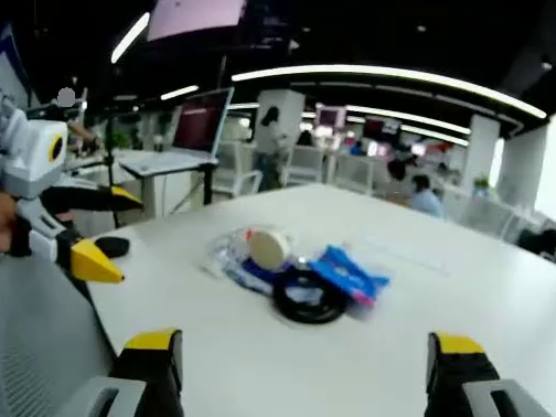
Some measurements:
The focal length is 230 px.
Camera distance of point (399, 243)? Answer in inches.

Approximately 23.8 inches

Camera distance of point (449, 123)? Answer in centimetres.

Approximately 442.6 centimetres

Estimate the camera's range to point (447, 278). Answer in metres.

Approximately 0.420 metres

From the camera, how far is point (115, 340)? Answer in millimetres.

Approximately 215 millimetres

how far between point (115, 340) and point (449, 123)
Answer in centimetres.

Approximately 656.1 centimetres

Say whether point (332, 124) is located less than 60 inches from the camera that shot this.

Nope

